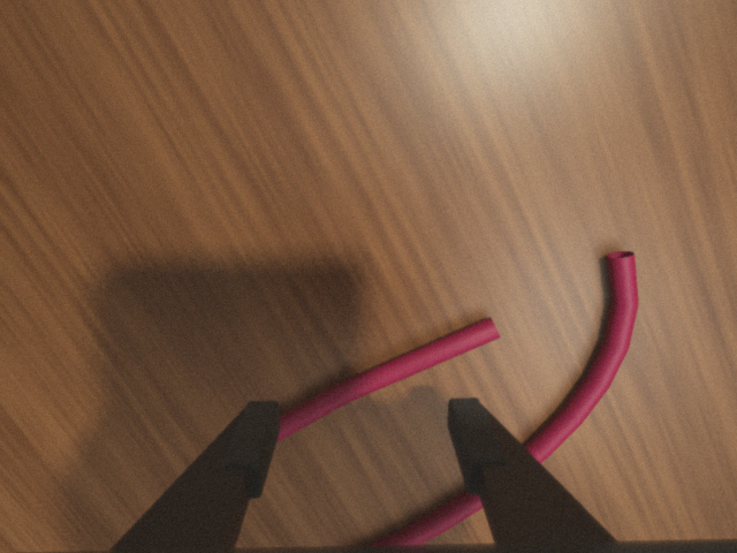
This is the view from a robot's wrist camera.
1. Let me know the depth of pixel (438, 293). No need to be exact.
5 inches.
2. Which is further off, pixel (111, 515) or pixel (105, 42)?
Pixel (111, 515).
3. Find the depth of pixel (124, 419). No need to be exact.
5 inches.
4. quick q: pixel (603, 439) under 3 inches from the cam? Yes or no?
No.
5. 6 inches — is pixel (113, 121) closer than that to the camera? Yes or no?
Yes.
